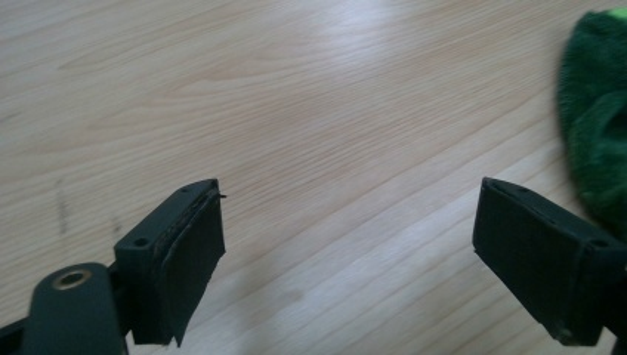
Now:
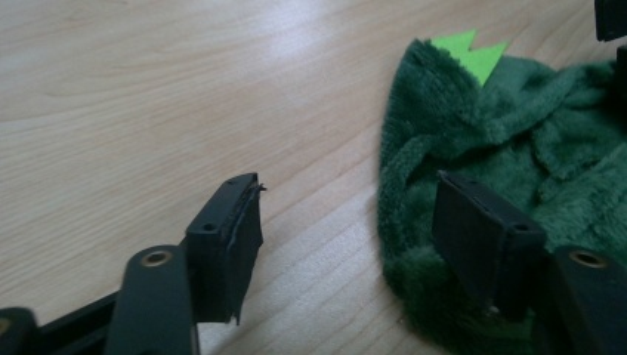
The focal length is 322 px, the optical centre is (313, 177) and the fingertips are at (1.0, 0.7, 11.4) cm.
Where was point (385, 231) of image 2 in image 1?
[579, 174]
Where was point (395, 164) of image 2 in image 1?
[591, 115]
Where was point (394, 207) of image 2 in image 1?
[592, 151]
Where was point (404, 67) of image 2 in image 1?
[578, 37]
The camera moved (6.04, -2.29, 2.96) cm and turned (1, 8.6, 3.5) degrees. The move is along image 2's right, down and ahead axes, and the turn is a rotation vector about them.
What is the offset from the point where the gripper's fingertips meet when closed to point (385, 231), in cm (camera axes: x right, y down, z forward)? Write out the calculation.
Same point in image 1: (579, 174)
Lens distortion: small
With the camera's turn undone = (579, 174) rotated by (-1, -8.6, -3.5) degrees = (506, 166)
Disparity in x = 506 − 385 = 121 px
Pixels from centre = 506 − 313 = 193 px
Depth = (focal length × move right − pixels from centre × move ahead) / disparity = (322 × 6.04 − 193 × 2.96) / 121 = (1944.88 − 571.28) / 121 = 1373.6 / 121 = 11.4 cm
Right of the camera = (x − centre x) × depth / focal length = (385 − 313) × 11.4 / 322 = 2.5 cm
Down from the camera = (y − centre y) × depth / focal length = (231 − 177) × 11.4 / 322 = 1.9 cm
Offset = (right, down, depth) − fingertips = (2.5, 1.9, 11.4) − (1.0, 0.7, 11.4) = (1.5, 1.2, 0.0) cm
Between the fingers? maybe
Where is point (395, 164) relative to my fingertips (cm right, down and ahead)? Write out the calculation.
Same point in image 1: (591, 115)
Lens distortion: small
With the camera's turn undone = (591, 115) rotated by (-1, -8.6, -3.5) degrees = (512, 113)
Disparity in x = 512 − 395 = 117 px
Pixels from centre = 512 − 313 = 199 px
Depth = (focal length × move right − pixels from centre × move ahead) / disparity = (322 × 6.04 − 199 × 2.96) / 117 = (1944.88 − 589.04) / 117 = 1355.84 / 117 = 11.6 cm
Right of the camera = (x − centre x) × depth / focal length = (395 − 313) × 11.6 / 322 = 3.0 cm
Down from the camera = (y − centre y) × depth / focal length = (164 − 177) × 11.6 / 322 = -0.5 cm
Offset = (right, down, depth) − fingertips = (3.0, -0.5, 11.6) − (1.0, 0.7, 11.4) = (2.0, -1.2, 0.2) cm
Between the fingers? maybe
